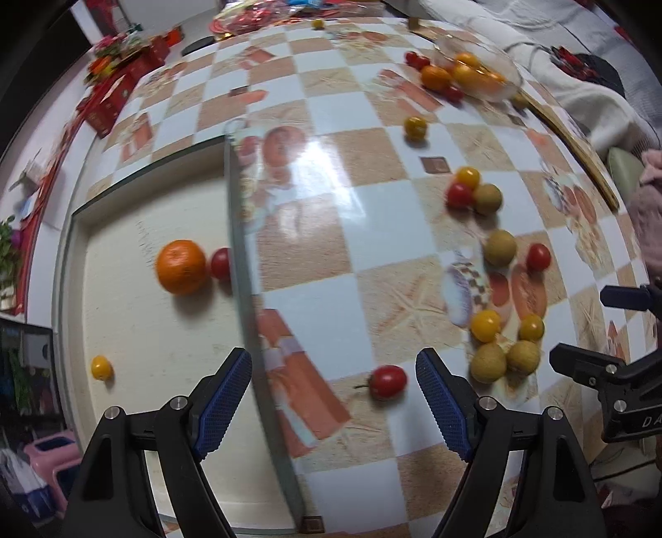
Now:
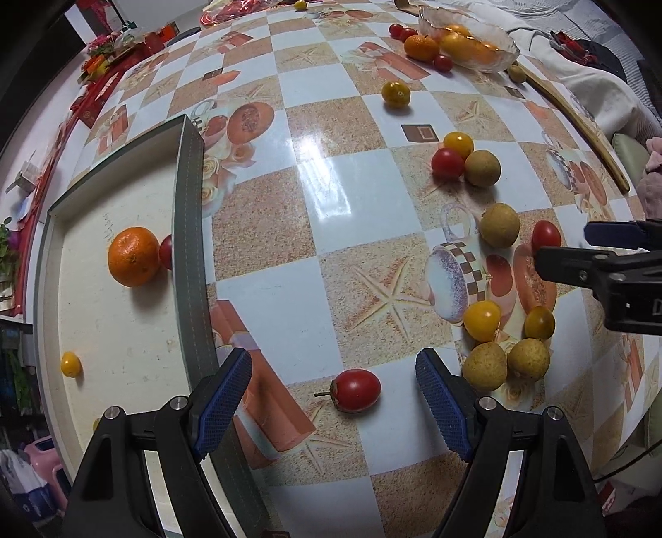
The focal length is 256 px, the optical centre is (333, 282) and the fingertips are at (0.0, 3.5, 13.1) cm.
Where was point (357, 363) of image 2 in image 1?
[387, 360]
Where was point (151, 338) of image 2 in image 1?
[196, 343]
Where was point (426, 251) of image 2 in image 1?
[441, 270]
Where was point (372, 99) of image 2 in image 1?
[394, 130]
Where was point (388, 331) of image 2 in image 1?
[412, 335]
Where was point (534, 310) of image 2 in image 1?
[528, 317]
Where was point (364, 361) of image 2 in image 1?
[392, 359]
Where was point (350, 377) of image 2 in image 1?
[383, 372]
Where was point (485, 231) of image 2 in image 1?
[488, 254]
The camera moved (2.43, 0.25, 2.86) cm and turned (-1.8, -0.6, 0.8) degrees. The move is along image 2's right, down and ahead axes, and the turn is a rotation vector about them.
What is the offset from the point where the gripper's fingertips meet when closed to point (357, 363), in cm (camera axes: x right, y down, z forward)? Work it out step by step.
Same point in image 1: (387, 360)
Lens distortion: too large to triangulate
Depth: about 13.0 cm
Right of the camera: about 1.3 cm
Down from the camera: about 4.3 cm
Offset = (right, down, depth) - fingertips = (1.3, 4.3, 13.0) - (0.0, 3.5, 13.1) = (1.3, 0.8, -0.1) cm
Between the fingers? yes
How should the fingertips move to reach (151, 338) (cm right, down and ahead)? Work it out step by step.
Same point in image 1: (196, 343)
Lens distortion: too large to triangulate
Depth: about 13.4 cm
Right of the camera: about -12.0 cm
Down from the camera: about 3.7 cm
Offset = (right, down, depth) - fingertips = (-12.0, 3.7, 13.4) - (0.0, 3.5, 13.1) = (-12.0, 0.2, 0.3) cm
Between the fingers? no
